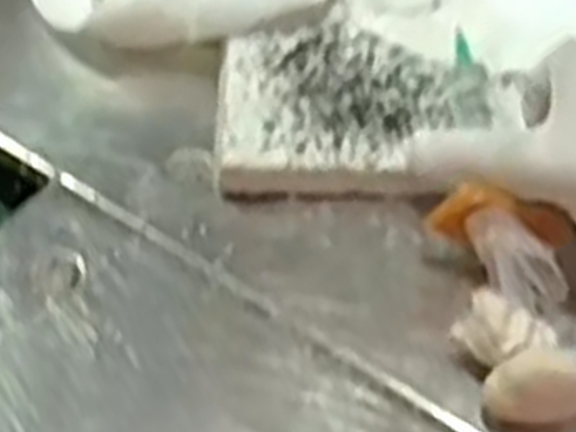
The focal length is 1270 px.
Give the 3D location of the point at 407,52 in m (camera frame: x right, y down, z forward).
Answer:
(0.048, -0.067, 0.524)

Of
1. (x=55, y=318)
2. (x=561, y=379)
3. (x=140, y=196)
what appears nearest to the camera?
(x=561, y=379)

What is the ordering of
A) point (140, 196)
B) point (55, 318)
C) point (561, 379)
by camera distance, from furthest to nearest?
1. point (140, 196)
2. point (55, 318)
3. point (561, 379)

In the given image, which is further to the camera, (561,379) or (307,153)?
(307,153)

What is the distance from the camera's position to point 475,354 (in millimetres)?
426

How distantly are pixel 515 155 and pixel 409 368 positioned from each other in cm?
8.1

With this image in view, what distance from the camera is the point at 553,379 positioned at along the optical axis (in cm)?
39.7

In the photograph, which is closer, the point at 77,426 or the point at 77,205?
the point at 77,426

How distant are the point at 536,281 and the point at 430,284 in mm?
47

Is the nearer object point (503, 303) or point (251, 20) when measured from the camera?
point (503, 303)

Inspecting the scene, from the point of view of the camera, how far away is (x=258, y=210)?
0.48 m

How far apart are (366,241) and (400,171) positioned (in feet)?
0.10

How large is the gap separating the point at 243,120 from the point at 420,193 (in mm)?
73

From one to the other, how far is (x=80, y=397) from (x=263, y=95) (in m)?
0.15

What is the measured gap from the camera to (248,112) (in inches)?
19.35

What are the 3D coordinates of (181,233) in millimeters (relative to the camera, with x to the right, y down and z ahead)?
(-40, 6, 471)

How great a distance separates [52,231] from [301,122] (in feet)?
0.34

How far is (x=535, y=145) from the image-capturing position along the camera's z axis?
0.43 meters

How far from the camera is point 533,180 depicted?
43.6cm

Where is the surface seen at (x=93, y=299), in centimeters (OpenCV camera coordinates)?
(-6.9, 3.0, 44.5)

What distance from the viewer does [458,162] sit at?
18.04 inches

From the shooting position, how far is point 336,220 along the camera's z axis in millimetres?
480

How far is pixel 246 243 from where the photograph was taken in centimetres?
46.9
